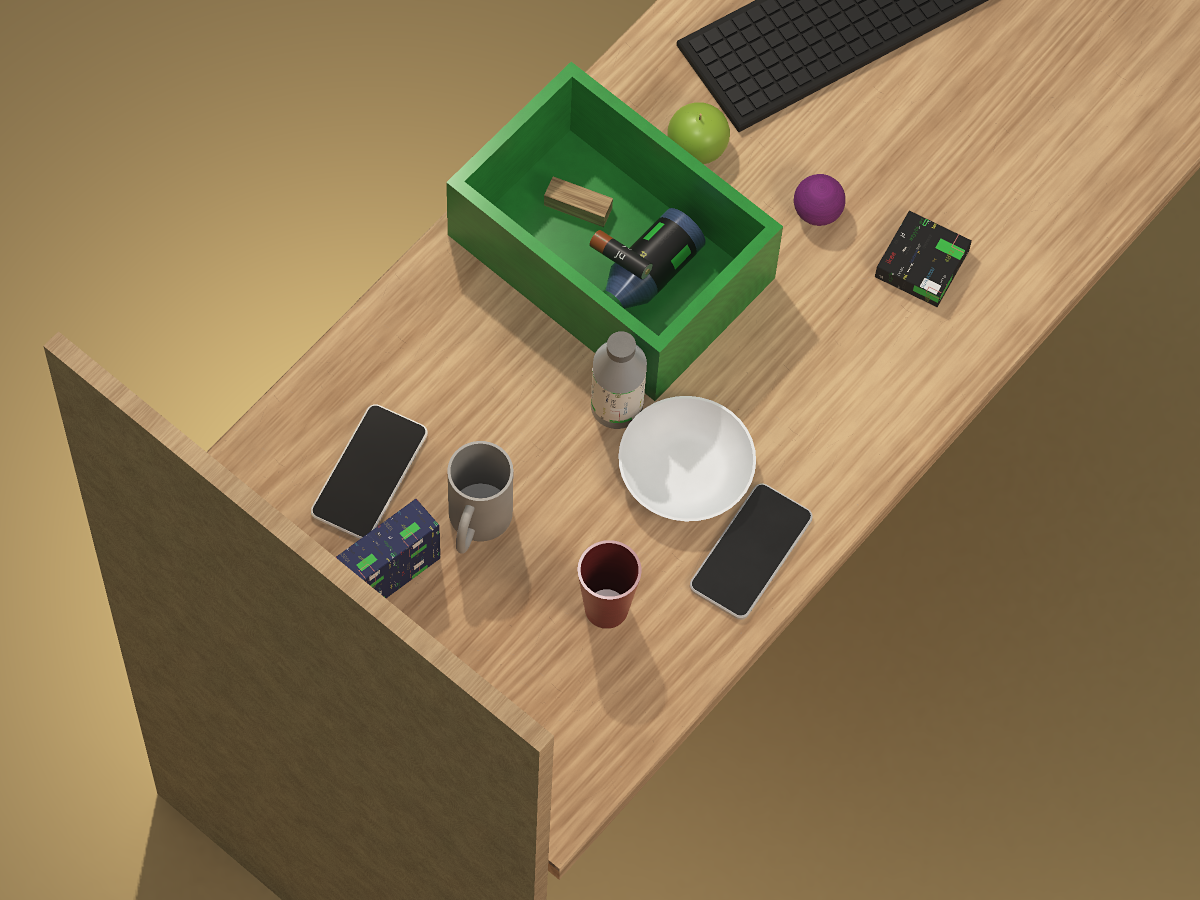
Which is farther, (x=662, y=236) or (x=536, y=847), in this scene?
(x=662, y=236)

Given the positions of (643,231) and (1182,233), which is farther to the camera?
(1182,233)

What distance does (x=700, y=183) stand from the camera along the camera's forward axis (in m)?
3.89

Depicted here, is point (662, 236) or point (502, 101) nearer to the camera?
point (662, 236)

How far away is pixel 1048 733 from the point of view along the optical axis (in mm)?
4590

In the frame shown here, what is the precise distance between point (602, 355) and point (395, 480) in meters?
0.26

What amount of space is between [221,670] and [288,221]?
117.3cm

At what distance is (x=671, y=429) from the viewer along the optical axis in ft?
12.73

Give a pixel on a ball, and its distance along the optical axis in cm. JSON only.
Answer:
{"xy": [819, 199], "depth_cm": 394.8}

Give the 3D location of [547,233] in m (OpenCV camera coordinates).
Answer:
(-0.057, -0.237, 3.979)

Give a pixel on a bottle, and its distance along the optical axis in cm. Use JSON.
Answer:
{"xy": [664, 254], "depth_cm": 391.2}

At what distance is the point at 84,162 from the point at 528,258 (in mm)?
1212

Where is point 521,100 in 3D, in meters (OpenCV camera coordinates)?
(-0.107, -0.475, 4.947)

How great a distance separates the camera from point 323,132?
491.8 centimetres

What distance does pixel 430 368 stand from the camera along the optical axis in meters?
3.91

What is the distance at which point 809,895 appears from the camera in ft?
14.74

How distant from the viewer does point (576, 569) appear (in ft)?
12.53

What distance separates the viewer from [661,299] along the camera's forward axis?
155.48 inches

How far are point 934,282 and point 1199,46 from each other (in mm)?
446
